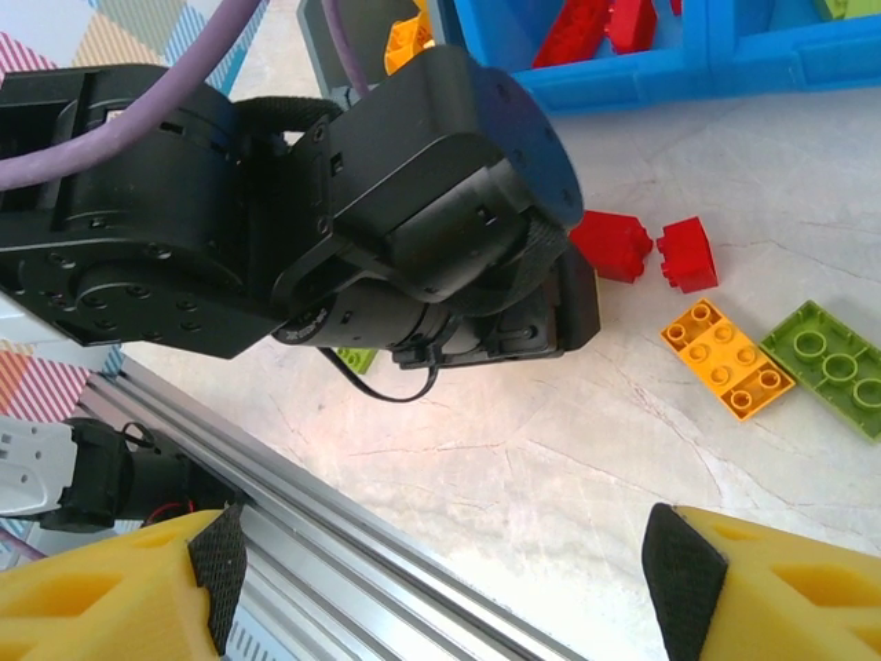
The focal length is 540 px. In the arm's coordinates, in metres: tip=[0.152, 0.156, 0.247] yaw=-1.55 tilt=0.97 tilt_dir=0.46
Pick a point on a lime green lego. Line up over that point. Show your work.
Lime green lego: pixel (821, 351)
Spot straight below the gripper: (690, 542)
Offset right in the picture: about 0.077 m
Offset up in the picture: about 0.082 m
Picture right, in the arm's axes = (cos(yaw), sin(yaw)) = (cos(-1.55), sin(-1.55)) = (0.021, -1.000)
Picture up, in the arm's axes = (-sin(yaw), cos(yaw)) = (1.000, 0.021)
Move = offset right * picture right + offset up * picture up = 0.077 * (0.021, -1.000) + 0.082 * (1.000, 0.021) = (0.084, -0.075) m
New position = tip + move = (0.152, 0.156) + (0.084, -0.075) = (0.236, 0.081) m
Length of the move = sqrt(0.084^2 + (-0.075)^2) = 0.113 m
Lined up before moving (within 0.02 m)? 0.113 >= 0.02, so no
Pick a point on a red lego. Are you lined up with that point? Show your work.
Red lego: pixel (690, 269)
Spot straight below the gripper: (690, 542)
Offset right in the picture: about 0.030 m
Offset up in the picture: about 0.137 m
Picture right, in the arm's axes = (cos(yaw), sin(yaw)) = (cos(-1.55), sin(-1.55)) = (0.021, -1.000)
Picture up, in the arm's axes = (-sin(yaw), cos(yaw)) = (1.000, 0.021)
Move = offset right * picture right + offset up * picture up = 0.030 * (0.021, -1.000) + 0.137 * (1.000, 0.021) = (0.138, -0.027) m
New position = tip + move = (0.152, 0.156) + (0.138, -0.027) = (0.290, 0.129) m
Length of the move = sqrt(0.138^2 + (-0.027)^2) = 0.141 m
Lined up (within 0.02 m)? 0.141 >= 0.02, so no
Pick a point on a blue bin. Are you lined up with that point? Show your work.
Blue bin: pixel (730, 47)
Spot straight below the gripper: (690, 542)
Offset right in the picture: about 0.074 m
Offset up in the picture: about 0.241 m
Picture right, in the arm's axes = (cos(yaw), sin(yaw)) = (cos(-1.55), sin(-1.55)) = (0.021, -1.000)
Picture up, in the arm's axes = (-sin(yaw), cos(yaw)) = (1.000, 0.021)
Move = offset right * picture right + offset up * picture up = 0.074 * (0.021, -1.000) + 0.241 * (1.000, 0.021) = (0.243, -0.069) m
New position = tip + move = (0.152, 0.156) + (0.243, -0.069) = (0.395, 0.087) m
Length of the move = sqrt(0.243^2 + (-0.069)^2) = 0.253 m
Lined up (within 0.02 m)? 0.253 >= 0.02, so no
